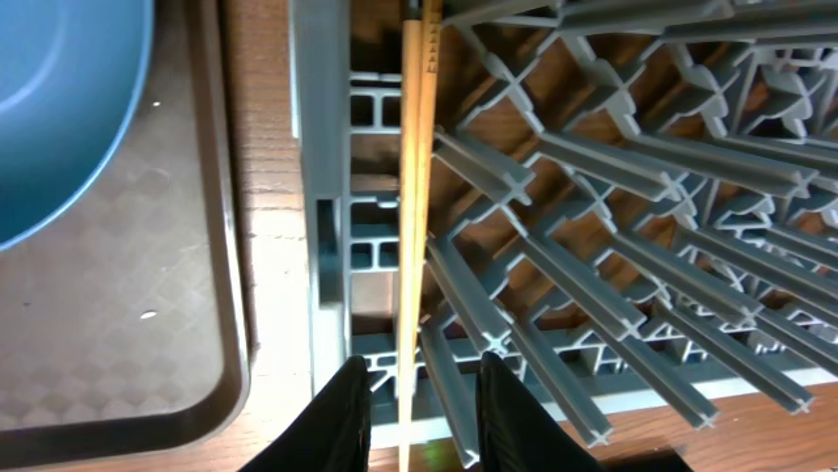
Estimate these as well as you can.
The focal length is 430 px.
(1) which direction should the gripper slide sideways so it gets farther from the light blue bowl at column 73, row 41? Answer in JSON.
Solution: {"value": "right"}
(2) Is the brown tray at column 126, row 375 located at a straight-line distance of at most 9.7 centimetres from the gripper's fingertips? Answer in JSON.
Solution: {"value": false}
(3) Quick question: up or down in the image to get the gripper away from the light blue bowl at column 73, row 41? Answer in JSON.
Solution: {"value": "down"}
